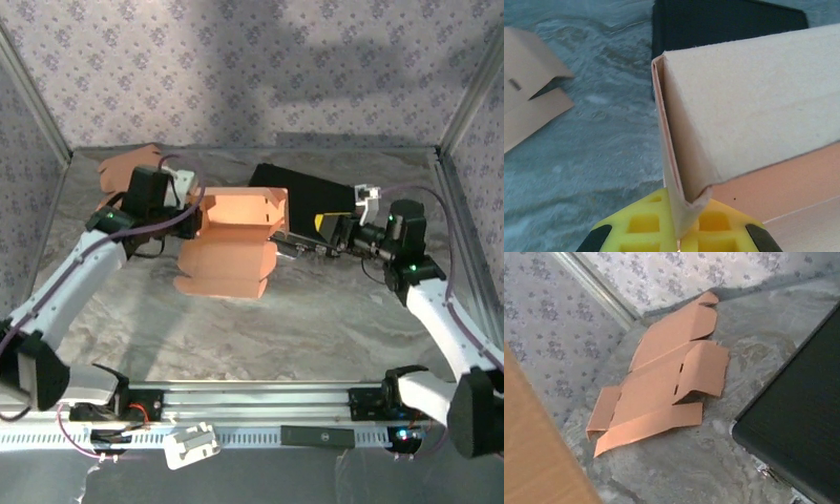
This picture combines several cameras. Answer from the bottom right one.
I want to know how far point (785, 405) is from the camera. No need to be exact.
Somewhere near 34 cm.
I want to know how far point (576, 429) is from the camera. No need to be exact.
Somewhere near 75 cm.
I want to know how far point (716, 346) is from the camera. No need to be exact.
Somewhere near 57 cm.
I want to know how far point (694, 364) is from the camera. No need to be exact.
Somewhere near 55 cm.
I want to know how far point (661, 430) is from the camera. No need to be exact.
Somewhere near 53 cm.
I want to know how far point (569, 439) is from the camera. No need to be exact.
Somewhere near 75 cm.
